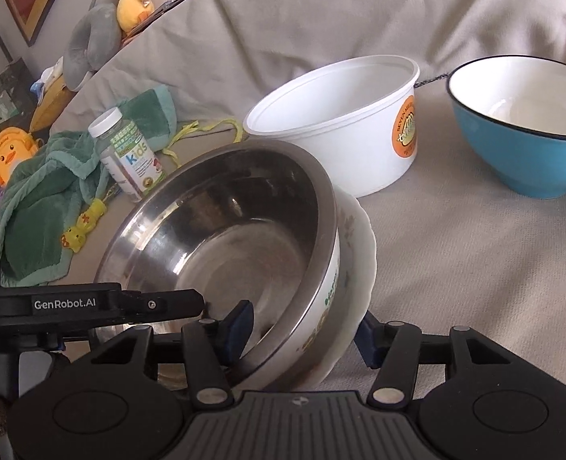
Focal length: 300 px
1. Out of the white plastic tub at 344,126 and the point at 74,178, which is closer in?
the white plastic tub at 344,126
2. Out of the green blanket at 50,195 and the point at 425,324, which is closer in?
the point at 425,324
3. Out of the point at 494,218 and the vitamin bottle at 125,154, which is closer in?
the point at 494,218
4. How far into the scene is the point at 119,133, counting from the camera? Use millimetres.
386 mm
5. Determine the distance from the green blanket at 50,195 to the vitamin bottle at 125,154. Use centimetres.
29.0 cm
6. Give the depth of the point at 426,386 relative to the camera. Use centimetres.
10.9 cm
